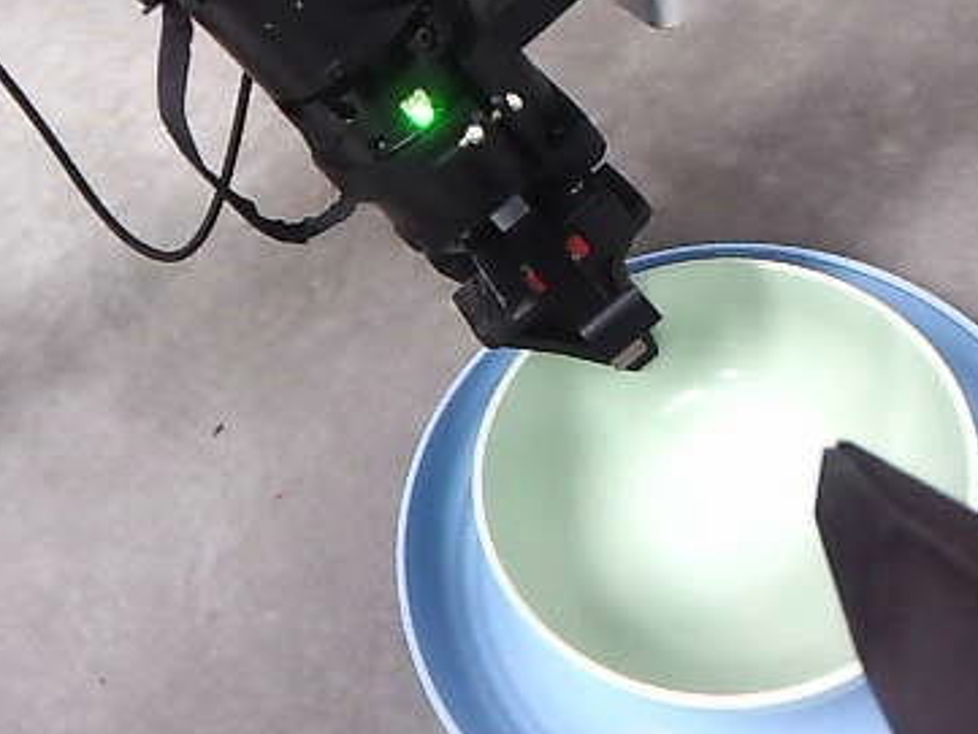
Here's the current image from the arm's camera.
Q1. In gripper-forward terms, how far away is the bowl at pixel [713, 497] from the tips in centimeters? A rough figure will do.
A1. 22 cm

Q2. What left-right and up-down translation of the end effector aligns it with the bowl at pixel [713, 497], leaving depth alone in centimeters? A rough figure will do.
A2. 11 cm to the right and 16 cm down

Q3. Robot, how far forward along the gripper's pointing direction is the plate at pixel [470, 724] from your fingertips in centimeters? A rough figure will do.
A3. 17 cm

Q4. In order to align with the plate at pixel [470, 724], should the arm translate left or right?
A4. right

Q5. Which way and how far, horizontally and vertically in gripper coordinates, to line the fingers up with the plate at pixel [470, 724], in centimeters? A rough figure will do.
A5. 3 cm to the right and 20 cm down

